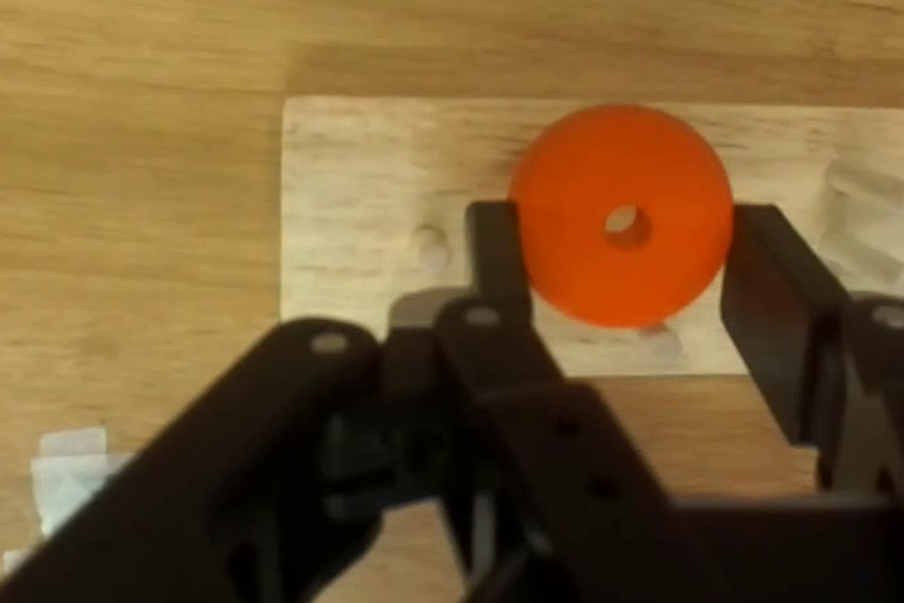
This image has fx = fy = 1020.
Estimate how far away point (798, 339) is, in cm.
13.6
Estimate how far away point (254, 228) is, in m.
0.20
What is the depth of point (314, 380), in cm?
11.1
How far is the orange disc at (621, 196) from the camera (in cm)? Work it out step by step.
Actual size ≈ 3.6 cm
Edge pixels: (602, 106), (649, 326)
Size in pixels = √((649 − 602)² + (326 − 106)²) = 225 px
Depth = focal length × actual size ÷ size in pixels = 1020 × 3.6 ÷ 225 = 16.3 cm
